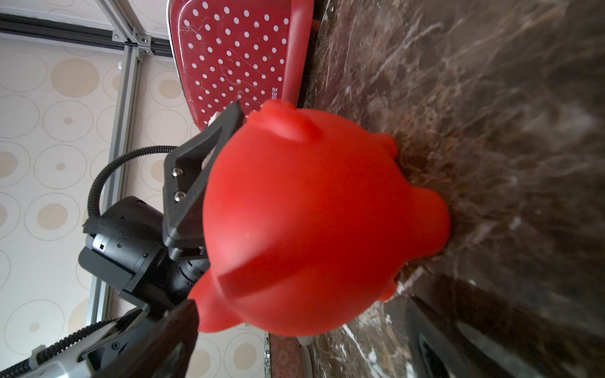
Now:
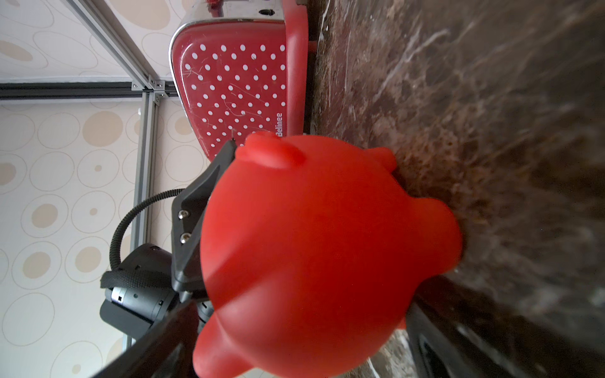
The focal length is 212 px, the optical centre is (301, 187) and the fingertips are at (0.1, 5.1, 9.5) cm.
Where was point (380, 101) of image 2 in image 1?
[377, 82]
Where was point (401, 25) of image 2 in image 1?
[404, 14]
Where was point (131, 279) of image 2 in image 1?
[118, 227]
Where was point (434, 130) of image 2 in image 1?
[420, 108]
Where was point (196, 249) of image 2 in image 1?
[193, 208]
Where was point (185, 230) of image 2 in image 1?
[179, 188]
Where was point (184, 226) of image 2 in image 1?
[178, 185]
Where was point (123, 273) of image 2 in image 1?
[110, 221]
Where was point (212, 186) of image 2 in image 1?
[210, 147]
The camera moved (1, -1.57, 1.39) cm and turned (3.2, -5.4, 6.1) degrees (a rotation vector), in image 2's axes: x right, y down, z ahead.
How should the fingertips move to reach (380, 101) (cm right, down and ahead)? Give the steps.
Same point in image 1: (377, 82)
Lens distortion: small, but non-square pixels can throw off triangulation
Depth ≈ 13.0 cm
Right of the camera ≈ 4.9 cm
Down from the camera ≈ -4.9 cm
From the fingertips = (right, down, depth) − fingertips = (4.9, -4.9, 13.0) − (0.1, 5.1, 9.5) = (4.8, -10.0, 3.5) cm
Would closing now pinch that exact spot? no
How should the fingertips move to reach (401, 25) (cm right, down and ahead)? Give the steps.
Same point in image 1: (404, 14)
Lens distortion: small, but non-square pixels can throw off triangulation
Depth ≈ 10.5 cm
Right of the camera ≈ 5.0 cm
Down from the camera ≈ -7.6 cm
From the fingertips = (right, down, depth) − fingertips = (5.0, -7.6, 10.5) − (0.1, 5.1, 9.5) = (4.9, -12.7, 1.0) cm
Would closing now pinch that exact spot? no
